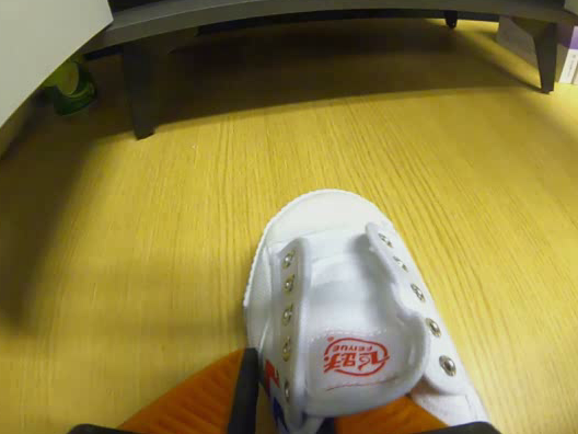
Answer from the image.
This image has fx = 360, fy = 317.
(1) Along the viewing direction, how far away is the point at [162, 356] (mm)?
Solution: ~171 mm
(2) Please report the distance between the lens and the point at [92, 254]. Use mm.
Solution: ~219 mm
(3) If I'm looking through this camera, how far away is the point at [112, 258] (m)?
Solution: ~0.217 m
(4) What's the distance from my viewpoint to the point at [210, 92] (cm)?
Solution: ~34.7 cm
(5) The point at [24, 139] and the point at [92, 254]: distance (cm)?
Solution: ~25.0 cm
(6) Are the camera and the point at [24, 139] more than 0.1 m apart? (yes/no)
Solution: Yes
